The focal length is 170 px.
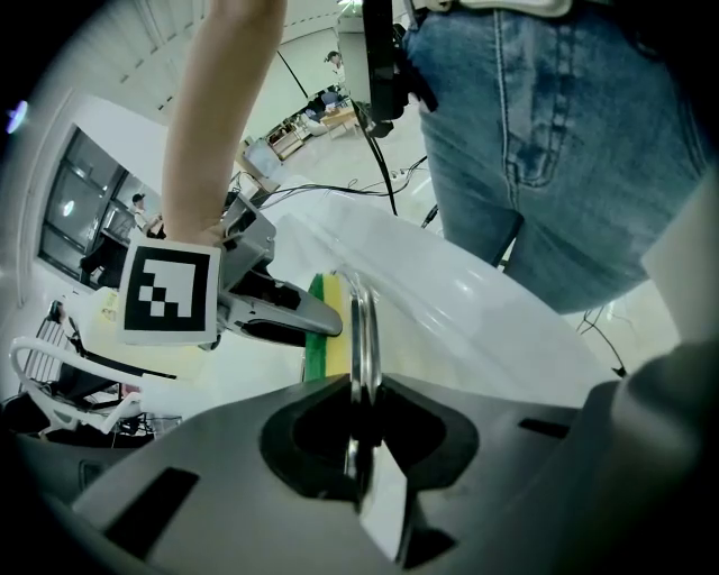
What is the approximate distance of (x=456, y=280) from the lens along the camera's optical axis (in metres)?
0.13

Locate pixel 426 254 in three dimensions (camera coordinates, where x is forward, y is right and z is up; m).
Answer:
(0.148, 0.059, 0.030)

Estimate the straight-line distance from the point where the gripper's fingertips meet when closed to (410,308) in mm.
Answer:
61

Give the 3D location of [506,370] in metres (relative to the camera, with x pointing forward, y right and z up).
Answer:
(0.095, 0.107, -0.062)

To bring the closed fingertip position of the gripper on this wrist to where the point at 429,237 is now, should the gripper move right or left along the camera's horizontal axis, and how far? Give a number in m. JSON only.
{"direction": "right", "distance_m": 0.057}

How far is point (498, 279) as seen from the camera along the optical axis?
114 millimetres

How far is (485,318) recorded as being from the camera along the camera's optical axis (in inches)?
4.44

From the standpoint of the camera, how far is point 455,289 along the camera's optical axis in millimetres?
129

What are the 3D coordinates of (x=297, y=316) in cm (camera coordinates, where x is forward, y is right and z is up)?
(13.7, -5.4, -2.5)

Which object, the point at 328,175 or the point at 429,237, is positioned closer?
the point at 429,237

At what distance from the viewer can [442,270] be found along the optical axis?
0.14 metres

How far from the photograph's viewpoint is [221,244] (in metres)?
0.10

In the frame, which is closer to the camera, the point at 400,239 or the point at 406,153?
the point at 400,239

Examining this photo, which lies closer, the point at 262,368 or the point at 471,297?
the point at 471,297

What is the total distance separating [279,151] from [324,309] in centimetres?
360.3

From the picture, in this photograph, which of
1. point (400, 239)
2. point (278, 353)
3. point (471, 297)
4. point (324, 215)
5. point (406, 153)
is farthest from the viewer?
point (406, 153)

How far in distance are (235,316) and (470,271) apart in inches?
7.81

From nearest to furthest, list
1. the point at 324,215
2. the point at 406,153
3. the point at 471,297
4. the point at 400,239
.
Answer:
the point at 471,297 < the point at 400,239 < the point at 324,215 < the point at 406,153

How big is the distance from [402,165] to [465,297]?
1576 millimetres

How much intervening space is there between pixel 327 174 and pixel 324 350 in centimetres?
194.8

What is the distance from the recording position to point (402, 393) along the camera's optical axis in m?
0.07

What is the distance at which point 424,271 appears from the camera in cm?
14.6

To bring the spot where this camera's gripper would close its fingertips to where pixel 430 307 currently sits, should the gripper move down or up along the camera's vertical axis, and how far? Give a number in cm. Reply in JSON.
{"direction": "up", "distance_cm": 3.6}

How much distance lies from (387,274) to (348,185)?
5.021 feet

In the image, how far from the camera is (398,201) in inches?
44.28

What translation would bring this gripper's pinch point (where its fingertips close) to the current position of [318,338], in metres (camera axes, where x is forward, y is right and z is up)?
(0.065, -0.054, -0.002)
